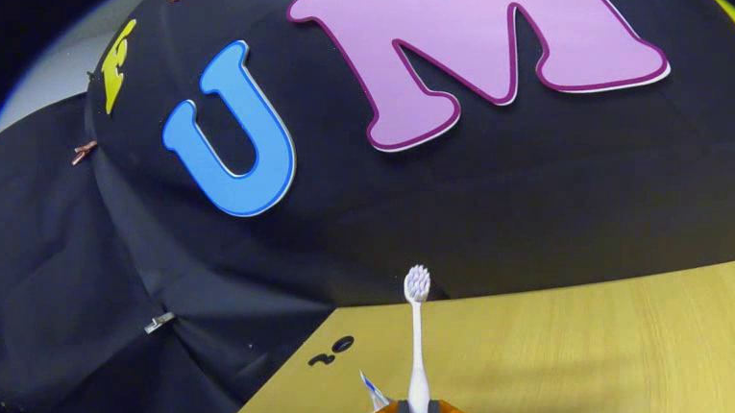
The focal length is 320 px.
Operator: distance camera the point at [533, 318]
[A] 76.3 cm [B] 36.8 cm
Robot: B
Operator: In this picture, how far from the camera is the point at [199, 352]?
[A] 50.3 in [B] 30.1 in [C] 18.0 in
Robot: B
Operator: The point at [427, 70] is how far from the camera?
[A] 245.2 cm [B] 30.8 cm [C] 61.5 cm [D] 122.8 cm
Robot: B
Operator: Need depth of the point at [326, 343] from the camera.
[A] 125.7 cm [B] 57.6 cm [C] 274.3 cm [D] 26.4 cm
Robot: B
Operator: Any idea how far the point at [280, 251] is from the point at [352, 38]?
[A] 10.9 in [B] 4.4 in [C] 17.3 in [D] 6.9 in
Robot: C
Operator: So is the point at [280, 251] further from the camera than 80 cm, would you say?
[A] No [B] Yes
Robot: A
